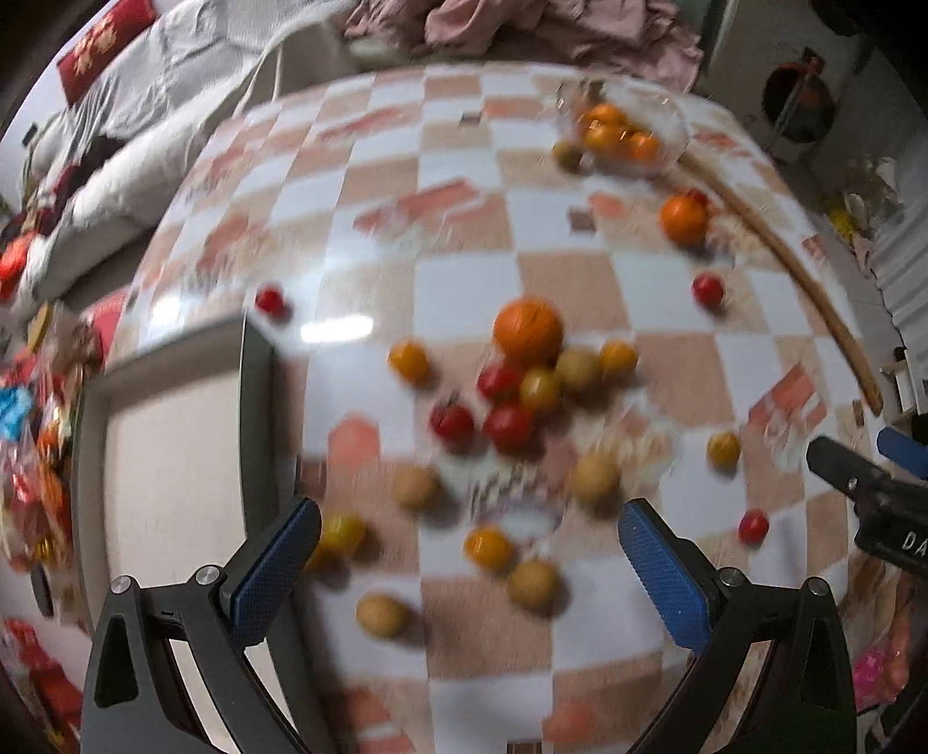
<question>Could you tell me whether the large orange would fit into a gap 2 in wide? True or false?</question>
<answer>True</answer>
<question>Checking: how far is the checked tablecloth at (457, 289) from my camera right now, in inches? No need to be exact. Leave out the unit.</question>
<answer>8</answer>
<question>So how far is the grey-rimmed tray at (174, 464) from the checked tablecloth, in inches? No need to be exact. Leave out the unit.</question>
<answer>9</answer>
